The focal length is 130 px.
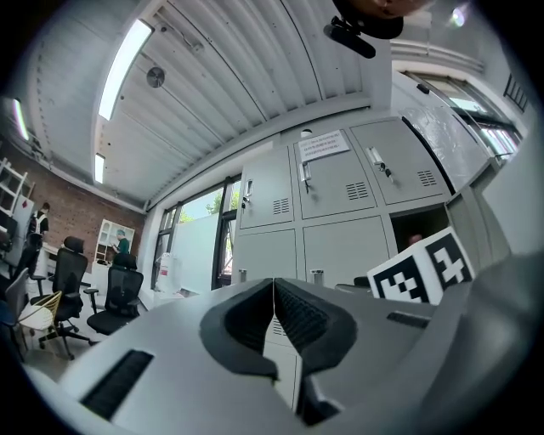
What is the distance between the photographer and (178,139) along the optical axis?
148.2cm

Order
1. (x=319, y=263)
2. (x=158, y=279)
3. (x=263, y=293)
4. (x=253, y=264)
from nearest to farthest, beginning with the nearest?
(x=263, y=293)
(x=319, y=263)
(x=253, y=264)
(x=158, y=279)

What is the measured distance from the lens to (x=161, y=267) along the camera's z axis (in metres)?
1.056

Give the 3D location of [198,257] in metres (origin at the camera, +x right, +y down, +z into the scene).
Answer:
(-1.149, 0.648, 1.800)

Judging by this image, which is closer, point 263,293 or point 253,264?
point 263,293

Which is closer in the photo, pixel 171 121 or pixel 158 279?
pixel 158 279

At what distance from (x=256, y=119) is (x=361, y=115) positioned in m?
1.215

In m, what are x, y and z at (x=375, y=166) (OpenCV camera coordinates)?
(0.380, -0.187, 0.379)

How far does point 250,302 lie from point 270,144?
162.9 centimetres

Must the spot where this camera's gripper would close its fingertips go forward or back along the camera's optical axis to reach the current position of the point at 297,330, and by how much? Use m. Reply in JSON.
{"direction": "back", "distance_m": 0.038}

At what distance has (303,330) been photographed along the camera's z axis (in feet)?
0.217

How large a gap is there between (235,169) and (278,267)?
68.01 inches

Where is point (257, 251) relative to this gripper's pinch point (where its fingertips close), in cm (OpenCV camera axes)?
(-6.2, 8.5, 38.0)

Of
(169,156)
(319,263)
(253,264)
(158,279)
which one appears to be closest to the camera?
(319,263)

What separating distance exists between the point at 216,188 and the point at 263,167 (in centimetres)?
177.8

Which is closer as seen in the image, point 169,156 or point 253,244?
point 253,244

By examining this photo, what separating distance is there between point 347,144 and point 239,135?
157.5 centimetres

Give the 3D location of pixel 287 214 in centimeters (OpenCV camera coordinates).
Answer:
(6.0, -0.8, 48.4)

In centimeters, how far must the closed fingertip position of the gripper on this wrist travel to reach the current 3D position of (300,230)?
34.3

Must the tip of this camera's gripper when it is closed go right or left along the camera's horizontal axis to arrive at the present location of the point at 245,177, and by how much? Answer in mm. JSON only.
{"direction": "left", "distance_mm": 153}

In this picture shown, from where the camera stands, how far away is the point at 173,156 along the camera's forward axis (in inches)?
69.42

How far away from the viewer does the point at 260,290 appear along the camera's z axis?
0.292 feet

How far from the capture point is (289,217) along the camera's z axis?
18.75 inches

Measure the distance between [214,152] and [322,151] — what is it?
1781 mm

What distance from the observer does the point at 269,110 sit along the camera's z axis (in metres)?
1.260

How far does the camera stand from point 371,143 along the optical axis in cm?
40.7

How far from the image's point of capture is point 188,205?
8.304ft
